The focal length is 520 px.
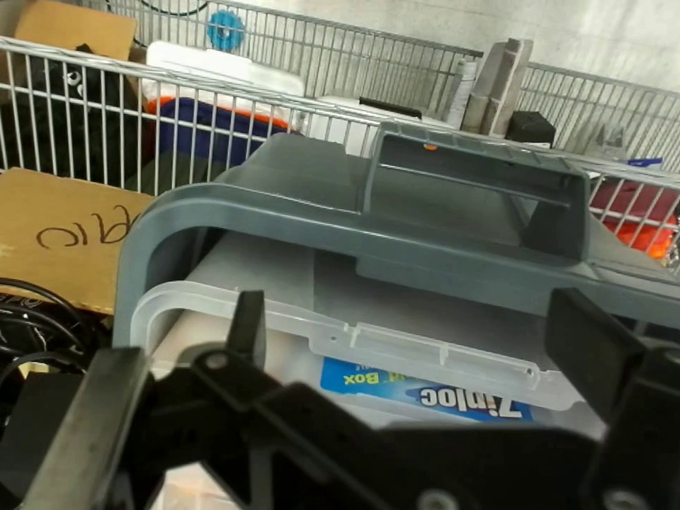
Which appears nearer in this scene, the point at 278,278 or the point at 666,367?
the point at 666,367

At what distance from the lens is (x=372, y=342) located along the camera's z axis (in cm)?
31.7

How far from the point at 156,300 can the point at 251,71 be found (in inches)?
27.67

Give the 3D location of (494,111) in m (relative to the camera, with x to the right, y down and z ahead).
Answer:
(0.307, -0.287, 1.057)

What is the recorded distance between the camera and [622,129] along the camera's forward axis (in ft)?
3.840

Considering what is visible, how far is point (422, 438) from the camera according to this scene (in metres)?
0.091

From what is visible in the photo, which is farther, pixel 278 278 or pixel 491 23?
pixel 491 23

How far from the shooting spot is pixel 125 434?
3.42 inches

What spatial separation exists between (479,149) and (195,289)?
19.7cm

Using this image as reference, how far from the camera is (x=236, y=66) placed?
3.002 ft

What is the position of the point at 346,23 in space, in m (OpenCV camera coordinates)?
(0.013, -0.523, 1.176)

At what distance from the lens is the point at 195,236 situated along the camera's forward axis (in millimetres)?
411

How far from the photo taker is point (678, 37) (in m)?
1.143

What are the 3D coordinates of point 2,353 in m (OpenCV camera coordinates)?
(-0.286, 0.083, 0.426)

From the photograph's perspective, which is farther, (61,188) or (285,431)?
(61,188)

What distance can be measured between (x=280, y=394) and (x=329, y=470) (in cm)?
1.9

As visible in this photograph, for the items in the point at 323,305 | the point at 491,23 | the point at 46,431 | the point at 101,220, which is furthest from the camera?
the point at 491,23

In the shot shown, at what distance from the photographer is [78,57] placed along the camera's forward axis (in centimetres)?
52.6

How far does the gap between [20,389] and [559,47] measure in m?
1.200

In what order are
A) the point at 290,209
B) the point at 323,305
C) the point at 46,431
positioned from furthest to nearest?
1. the point at 46,431
2. the point at 323,305
3. the point at 290,209

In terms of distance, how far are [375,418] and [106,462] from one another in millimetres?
213

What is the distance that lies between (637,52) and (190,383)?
1.337 m

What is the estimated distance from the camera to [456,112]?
1.087 m
